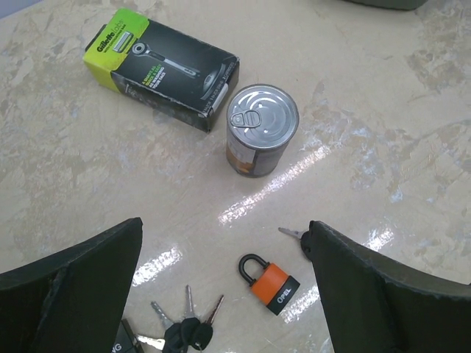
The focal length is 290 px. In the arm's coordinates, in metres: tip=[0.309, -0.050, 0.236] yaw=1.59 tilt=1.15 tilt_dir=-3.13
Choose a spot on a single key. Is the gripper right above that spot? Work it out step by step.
Single key: pixel (293, 233)
Going straight down, the gripper lands at: (229, 251)
Gap right in the image ≈ 0.081 m
Gap up in the image ≈ 0.022 m
Image right, in the arm's axes = (cos(yaw), sin(yaw)) = (cos(1.59), sin(1.59)) = (-0.019, 1.000)
Image up, in the arm's axes = (-sin(yaw), cos(yaw)) = (-1.000, -0.019)
Move = gap right · image right + gap up · image up = 0.081 · (-0.019, 1.000) + 0.022 · (-1.000, -0.019) = (-0.024, 0.081) m
Goal = tip + move = (0.309, -0.050) + (-0.024, 0.081) = (0.285, 0.031) m
Length of the move = √((-0.024)² + 0.081²) = 0.084 m
Lined up (within 0.02 m)? 0.084 ≥ 0.02, so no
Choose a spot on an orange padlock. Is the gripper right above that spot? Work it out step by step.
Orange padlock: pixel (272, 285)
Going straight down, the gripper lands at: (229, 251)
Gap right in the image ≈ 0.050 m
Gap up in the image ≈ -0.040 m
Image right, in the arm's axes = (cos(yaw), sin(yaw)) = (cos(1.59), sin(1.59)) = (-0.019, 1.000)
Image up, in the arm's axes = (-sin(yaw), cos(yaw)) = (-1.000, -0.019)
Move = gap right · image right + gap up · image up = 0.050 · (-0.019, 1.000) + (-0.040) · (-1.000, -0.019) = (0.039, 0.051) m
Goal = tip + move = (0.309, -0.050) + (0.039, 0.051) = (0.348, 0.001) m
Length of the move = √(0.039² + 0.051²) = 0.064 m
Lined up (within 0.02 m)? 0.064 ≥ 0.02, so no
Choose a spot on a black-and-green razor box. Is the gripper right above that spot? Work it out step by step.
Black-and-green razor box: pixel (162, 62)
Going straight down, the gripper lands at: (229, 251)
Gap right in the image ≈ -0.089 m
Gap up in the image ≈ 0.234 m
Image right, in the arm's axes = (cos(yaw), sin(yaw)) = (cos(1.59), sin(1.59)) = (-0.019, 1.000)
Image up, in the arm's axes = (-sin(yaw), cos(yaw)) = (-1.000, -0.019)
Move = gap right · image right + gap up · image up = -0.089 · (-0.019, 1.000) + 0.234 · (-1.000, -0.019) = (-0.232, -0.093) m
Goal = tip + move = (0.309, -0.050) + (-0.232, -0.093) = (0.077, -0.143) m
Length of the move = √((-0.232)² + (-0.093)²) = 0.250 m
Lined up (within 0.02 m)? 0.250 ≥ 0.02, so no
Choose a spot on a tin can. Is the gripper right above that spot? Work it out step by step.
Tin can: pixel (261, 129)
Going straight down, the gripper lands at: (229, 251)
Gap right in the image ≈ 0.033 m
Gap up in the image ≈ 0.115 m
Image right, in the arm's axes = (cos(yaw), sin(yaw)) = (cos(1.59), sin(1.59)) = (-0.019, 1.000)
Image up, in the arm's axes = (-sin(yaw), cos(yaw)) = (-1.000, -0.019)
Move = gap right · image right + gap up · image up = 0.033 · (-0.019, 1.000) + 0.115 · (-1.000, -0.019) = (-0.116, 0.031) m
Goal = tip + move = (0.309, -0.050) + (-0.116, 0.031) = (0.193, -0.019) m
Length of the move = √((-0.116)² + 0.031²) = 0.120 m
Lined up (within 0.02 m)? 0.120 ≥ 0.02, so no
